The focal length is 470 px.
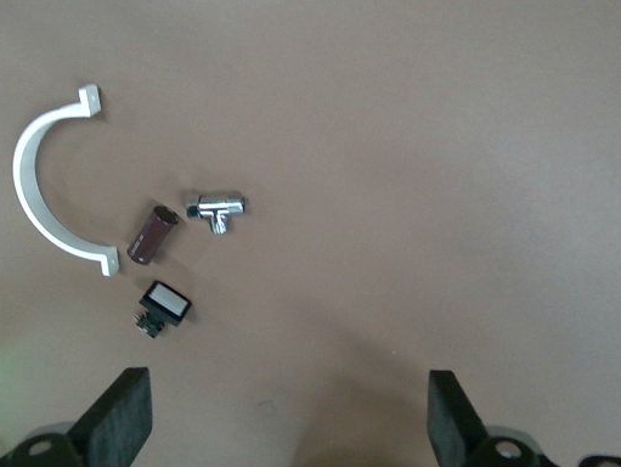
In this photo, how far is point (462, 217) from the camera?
48.7 centimetres

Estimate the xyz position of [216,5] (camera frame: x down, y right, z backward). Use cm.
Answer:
(-21.0, -8.6, -42.7)

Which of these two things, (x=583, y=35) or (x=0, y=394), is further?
(x=0, y=394)

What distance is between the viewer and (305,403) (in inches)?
23.25

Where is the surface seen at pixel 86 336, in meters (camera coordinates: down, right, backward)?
(0.124, -0.270, -0.576)

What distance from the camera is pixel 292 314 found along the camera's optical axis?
544mm

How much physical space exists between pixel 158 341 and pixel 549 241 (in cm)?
45.8

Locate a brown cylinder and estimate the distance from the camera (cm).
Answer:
(151, 234), 49.2 cm

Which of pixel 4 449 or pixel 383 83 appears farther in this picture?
pixel 4 449

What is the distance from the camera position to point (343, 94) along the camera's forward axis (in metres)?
0.449

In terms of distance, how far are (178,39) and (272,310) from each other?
30.2cm

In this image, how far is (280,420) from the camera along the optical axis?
0.603m

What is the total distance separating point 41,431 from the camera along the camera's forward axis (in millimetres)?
638

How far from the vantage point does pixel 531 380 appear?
55.6 cm

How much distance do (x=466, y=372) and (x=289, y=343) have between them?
0.693 ft

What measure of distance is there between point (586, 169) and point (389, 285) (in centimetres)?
23.1

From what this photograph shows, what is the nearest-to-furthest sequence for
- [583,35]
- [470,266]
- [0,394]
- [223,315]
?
[583,35] → [470,266] → [223,315] → [0,394]

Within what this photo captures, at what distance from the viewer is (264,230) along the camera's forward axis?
1.665 feet
